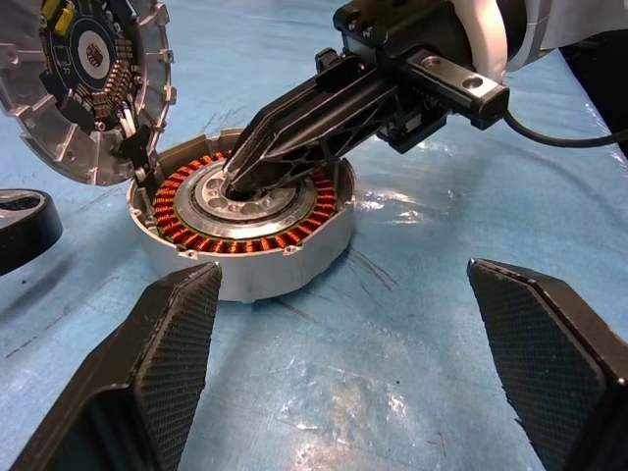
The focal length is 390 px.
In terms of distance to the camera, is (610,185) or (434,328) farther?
(610,185)

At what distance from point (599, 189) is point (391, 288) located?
0.497 ft

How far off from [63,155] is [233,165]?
54 millimetres

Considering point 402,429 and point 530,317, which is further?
point 402,429

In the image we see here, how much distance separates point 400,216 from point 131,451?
0.154 m

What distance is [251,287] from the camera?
0.435 feet

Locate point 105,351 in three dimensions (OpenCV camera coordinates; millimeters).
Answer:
(-34, 19, 64)

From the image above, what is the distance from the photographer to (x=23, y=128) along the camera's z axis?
104mm

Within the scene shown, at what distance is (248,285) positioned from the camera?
13.2cm

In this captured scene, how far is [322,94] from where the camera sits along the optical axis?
146mm

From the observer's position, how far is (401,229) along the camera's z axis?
0.602 ft

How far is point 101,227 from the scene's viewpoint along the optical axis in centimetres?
17.4

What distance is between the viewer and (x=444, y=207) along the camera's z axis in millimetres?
197

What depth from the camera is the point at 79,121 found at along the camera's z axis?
0.124 meters

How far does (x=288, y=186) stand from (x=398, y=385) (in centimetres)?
8.3

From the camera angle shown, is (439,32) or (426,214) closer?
(439,32)

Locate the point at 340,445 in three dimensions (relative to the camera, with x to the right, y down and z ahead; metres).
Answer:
(0.007, 0.060, 0.112)
